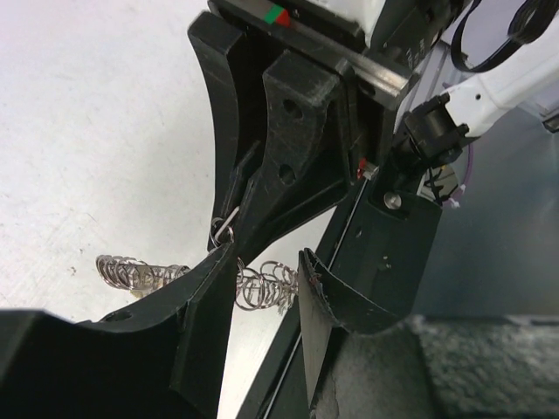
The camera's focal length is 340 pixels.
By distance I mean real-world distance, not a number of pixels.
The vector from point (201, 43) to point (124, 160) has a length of 0.42 metres.
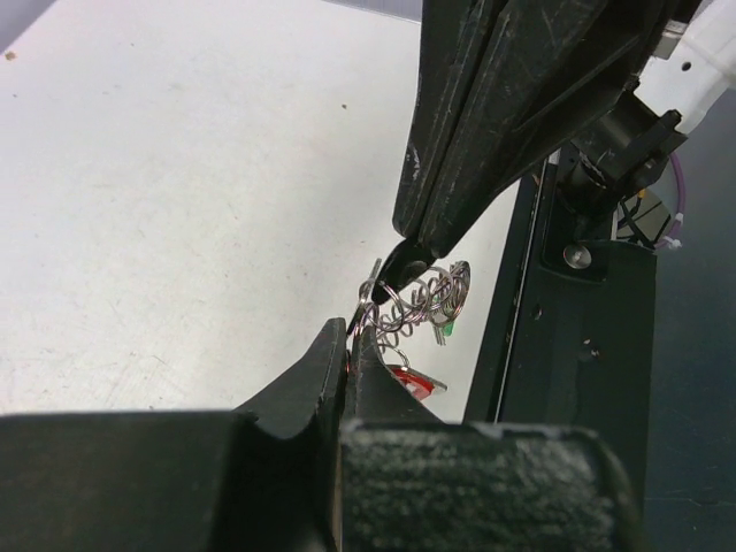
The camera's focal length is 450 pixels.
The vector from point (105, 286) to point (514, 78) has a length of 0.47 metres.
